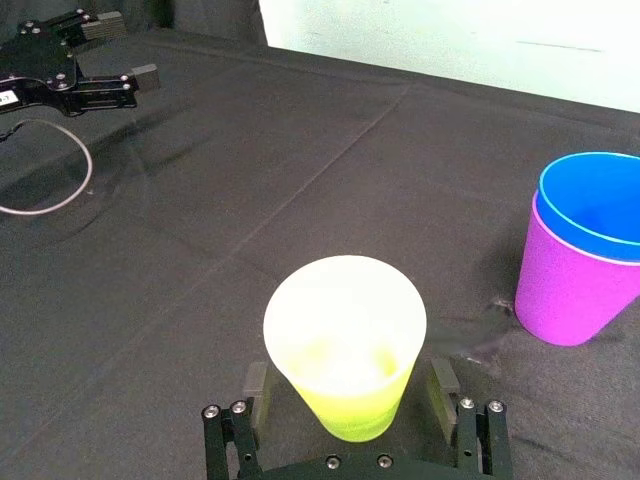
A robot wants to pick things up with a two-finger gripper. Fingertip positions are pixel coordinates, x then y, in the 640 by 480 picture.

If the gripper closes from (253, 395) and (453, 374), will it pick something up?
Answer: Yes

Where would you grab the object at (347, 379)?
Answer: [[261, 375], [440, 350]]

